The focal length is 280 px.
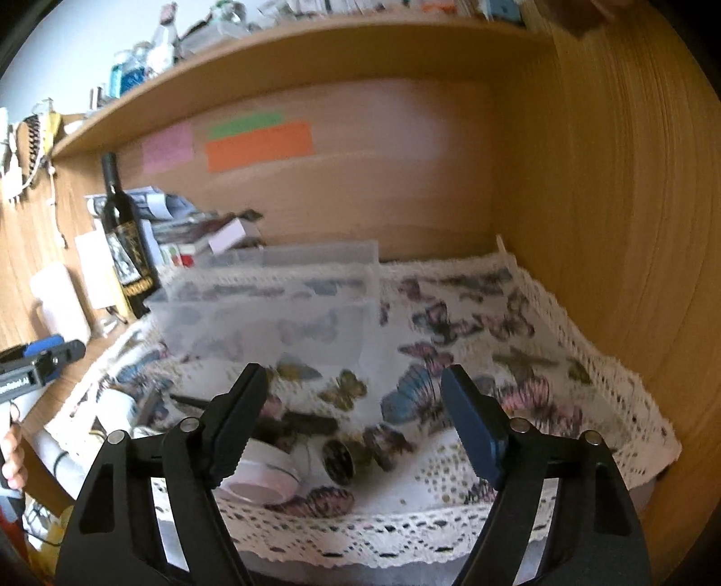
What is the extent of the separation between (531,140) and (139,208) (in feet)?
1.973

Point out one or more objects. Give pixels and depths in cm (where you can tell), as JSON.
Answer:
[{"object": "round white tin", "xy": [266, 473], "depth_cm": 12.8}, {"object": "butterfly-print cloth", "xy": [518, 316], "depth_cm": 30.3}, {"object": "small dark round cap", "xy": [339, 460], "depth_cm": 15.9}, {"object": "clear plastic organizer box", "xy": [271, 307]}]

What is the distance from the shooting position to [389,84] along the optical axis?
0.353 metres

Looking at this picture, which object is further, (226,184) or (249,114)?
(226,184)

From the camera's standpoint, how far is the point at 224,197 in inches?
18.16

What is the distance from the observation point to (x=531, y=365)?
209 millimetres

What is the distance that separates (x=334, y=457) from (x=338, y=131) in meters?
0.450

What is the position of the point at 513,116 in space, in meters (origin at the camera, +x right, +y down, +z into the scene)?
(0.230, -0.264, 0.287)

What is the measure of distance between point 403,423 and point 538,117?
369 mm

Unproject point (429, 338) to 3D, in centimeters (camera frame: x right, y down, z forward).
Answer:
(7.9, 4.2, 28.4)

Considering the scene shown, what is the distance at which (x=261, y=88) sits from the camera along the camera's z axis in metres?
0.328

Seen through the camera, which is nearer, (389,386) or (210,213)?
(389,386)

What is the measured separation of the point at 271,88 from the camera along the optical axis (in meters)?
0.339

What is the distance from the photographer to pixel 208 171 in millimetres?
436

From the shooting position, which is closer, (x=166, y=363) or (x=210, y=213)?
(x=166, y=363)

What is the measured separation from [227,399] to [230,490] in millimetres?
105

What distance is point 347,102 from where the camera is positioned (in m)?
0.374

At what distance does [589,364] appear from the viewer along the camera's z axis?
19.2cm
